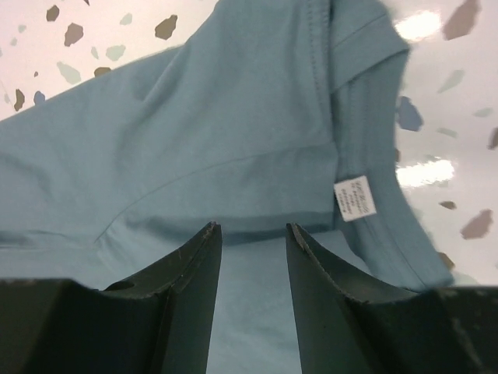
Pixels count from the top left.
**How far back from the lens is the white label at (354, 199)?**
19.4 centimeters.

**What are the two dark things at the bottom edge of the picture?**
The gripper's fingers

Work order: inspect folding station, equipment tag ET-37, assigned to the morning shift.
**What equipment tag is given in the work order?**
ET-37

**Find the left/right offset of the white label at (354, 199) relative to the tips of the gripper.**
6.4 centimeters to the right.

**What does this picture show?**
A folded, rumpled blue-grey cloth with a small white tag lies on a pale speckled surface, with two dark gripper fingers at the bottom edge.

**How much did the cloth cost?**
I can't tell its price from the photo.

